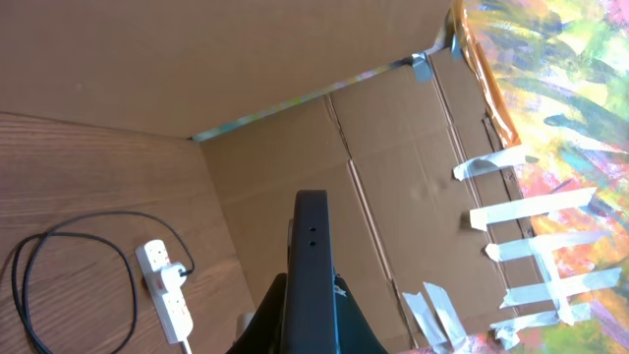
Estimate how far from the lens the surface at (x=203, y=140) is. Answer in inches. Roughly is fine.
Approximately 40 inches.
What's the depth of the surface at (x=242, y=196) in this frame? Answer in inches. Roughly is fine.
It's about 40 inches away.
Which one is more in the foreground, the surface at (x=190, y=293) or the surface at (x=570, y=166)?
The nearer one is the surface at (x=190, y=293).
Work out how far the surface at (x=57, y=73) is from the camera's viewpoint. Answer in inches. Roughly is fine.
Estimated at 17 inches.
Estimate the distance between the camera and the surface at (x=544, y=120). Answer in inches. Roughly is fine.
I'd estimate 35 inches.
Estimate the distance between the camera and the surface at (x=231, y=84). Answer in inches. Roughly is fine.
The surface at (x=231, y=84) sits about 27 inches away.
